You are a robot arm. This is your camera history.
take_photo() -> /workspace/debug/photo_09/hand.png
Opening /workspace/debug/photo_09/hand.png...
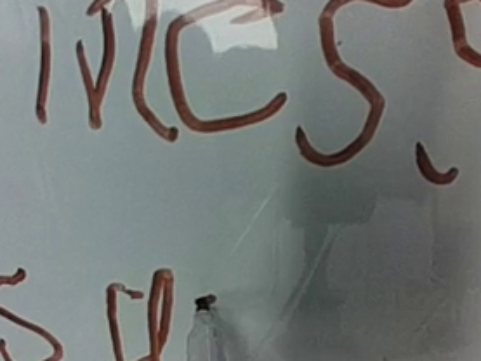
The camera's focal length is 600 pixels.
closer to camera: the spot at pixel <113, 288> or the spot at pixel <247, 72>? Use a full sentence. Between the spot at pixel <113, 288> and the spot at pixel <247, 72>, the one closer to the camera is the spot at pixel <247, 72>.
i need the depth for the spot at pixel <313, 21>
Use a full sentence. The range from the camera to the spot at pixel <313, 21> is 12.2 cm.
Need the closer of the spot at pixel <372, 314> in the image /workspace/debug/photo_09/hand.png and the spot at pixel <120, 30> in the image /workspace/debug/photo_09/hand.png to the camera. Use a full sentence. The nearer to the camera, of the spot at pixel <372, 314> in the image /workspace/debug/photo_09/hand.png and the spot at pixel <120, 30> in the image /workspace/debug/photo_09/hand.png, is the spot at pixel <120, 30> in the image /workspace/debug/photo_09/hand.png.
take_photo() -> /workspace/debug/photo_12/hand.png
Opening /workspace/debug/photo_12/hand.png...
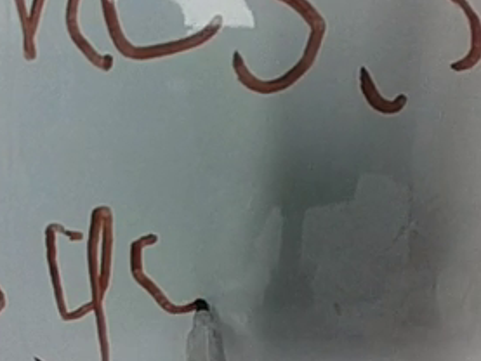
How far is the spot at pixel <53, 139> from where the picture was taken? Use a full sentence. Looking through the camera, the spot at pixel <53, 139> is about 13.7 cm away.
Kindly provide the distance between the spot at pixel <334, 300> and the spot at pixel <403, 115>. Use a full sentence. The Euclidean distance from the spot at pixel <334, 300> to the spot at pixel <403, 115> measures 5.1 cm.
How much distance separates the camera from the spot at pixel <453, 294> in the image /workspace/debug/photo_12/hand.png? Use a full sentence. The spot at pixel <453, 294> in the image /workspace/debug/photo_12/hand.png has a depth from the camera of 14.5 cm.
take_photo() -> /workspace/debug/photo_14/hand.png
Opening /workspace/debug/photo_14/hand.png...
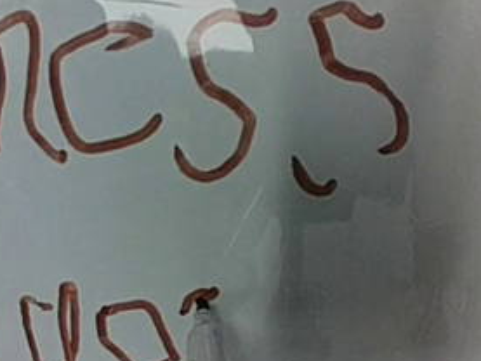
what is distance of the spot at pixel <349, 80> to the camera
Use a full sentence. Seen from the camera, the spot at pixel <349, 80> lies at a depth of 12.8 cm.
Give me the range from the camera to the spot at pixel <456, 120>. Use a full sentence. Along the camera's viewing axis, the spot at pixel <456, 120> is 12.9 cm out.
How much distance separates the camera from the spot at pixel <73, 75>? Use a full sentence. Seen from the camera, the spot at pixel <73, 75> lies at a depth of 13.3 cm.
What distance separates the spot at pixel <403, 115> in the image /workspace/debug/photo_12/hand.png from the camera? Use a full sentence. The scene depth at the spot at pixel <403, 115> in the image /workspace/debug/photo_12/hand.png is 12.7 cm.
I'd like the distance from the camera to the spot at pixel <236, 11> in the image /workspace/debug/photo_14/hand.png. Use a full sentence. The distance between the lens and the spot at pixel <236, 11> in the image /workspace/debug/photo_14/hand.png is 12.4 cm.
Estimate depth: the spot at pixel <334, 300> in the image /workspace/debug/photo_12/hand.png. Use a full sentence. Judging by eye, the spot at pixel <334, 300> in the image /workspace/debug/photo_12/hand.png is 14.9 cm from the camera.
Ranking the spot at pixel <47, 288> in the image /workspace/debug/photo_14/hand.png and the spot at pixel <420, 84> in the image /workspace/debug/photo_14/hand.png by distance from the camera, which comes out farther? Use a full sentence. Ranking the spot at pixel <47, 288> in the image /workspace/debug/photo_14/hand.png and the spot at pixel <420, 84> in the image /workspace/debug/photo_14/hand.png by depth, the farther comes out as the spot at pixel <47, 288> in the image /workspace/debug/photo_14/hand.png.
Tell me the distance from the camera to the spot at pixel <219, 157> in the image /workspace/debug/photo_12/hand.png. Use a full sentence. The distance between the lens and the spot at pixel <219, 157> in the image /workspace/debug/photo_12/hand.png is 13.5 cm.
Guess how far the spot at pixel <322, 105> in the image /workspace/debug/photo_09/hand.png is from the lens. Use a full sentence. The distance from the camera to the spot at pixel <322, 105> in the image /workspace/debug/photo_09/hand.png is 12.9 cm.
